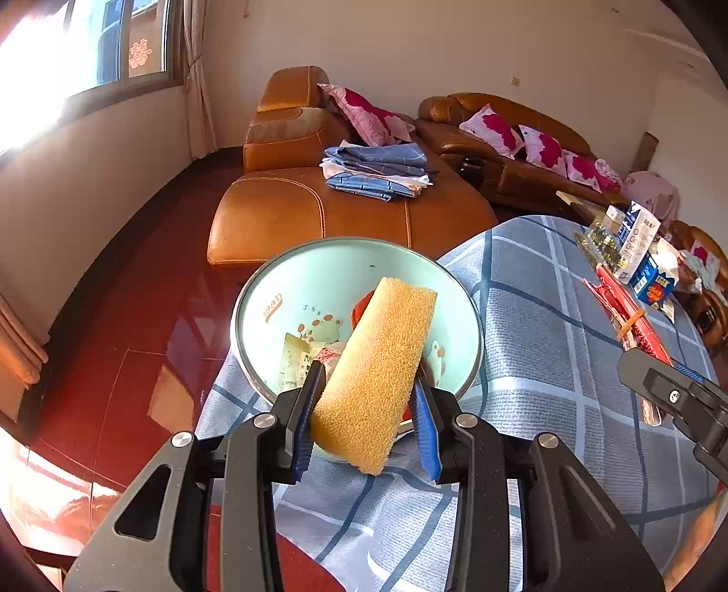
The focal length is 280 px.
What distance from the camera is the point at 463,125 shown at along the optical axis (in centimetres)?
177.6

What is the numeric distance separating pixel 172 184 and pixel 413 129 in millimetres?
1875

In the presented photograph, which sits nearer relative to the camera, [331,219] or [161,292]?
[331,219]

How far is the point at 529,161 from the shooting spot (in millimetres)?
1812

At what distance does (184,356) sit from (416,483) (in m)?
0.897

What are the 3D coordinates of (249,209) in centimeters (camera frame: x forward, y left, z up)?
(79.1, 35.7, 27.8)

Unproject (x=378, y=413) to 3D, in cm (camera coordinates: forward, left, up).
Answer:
(9.1, -0.5, -3.9)

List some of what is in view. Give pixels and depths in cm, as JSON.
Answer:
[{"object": "table", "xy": [545, 318], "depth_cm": 23.2}, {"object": "sofa", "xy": [282, 214], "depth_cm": 79.4}, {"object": "sponge", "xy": [377, 368], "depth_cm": 10.2}, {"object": "basin", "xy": [255, 318], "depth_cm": 24.9}]

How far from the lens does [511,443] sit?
2.74 inches

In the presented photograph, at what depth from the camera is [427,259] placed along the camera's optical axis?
11.78 inches

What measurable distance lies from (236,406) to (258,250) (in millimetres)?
503

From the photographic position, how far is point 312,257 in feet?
0.989

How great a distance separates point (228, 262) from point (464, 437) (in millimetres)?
825

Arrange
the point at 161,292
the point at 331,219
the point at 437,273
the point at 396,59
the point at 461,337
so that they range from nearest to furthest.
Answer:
the point at 461,337, the point at 437,273, the point at 331,219, the point at 161,292, the point at 396,59

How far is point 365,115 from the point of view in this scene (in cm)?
117.2

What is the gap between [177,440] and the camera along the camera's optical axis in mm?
62

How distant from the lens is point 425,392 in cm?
9.4

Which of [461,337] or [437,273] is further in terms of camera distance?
[437,273]
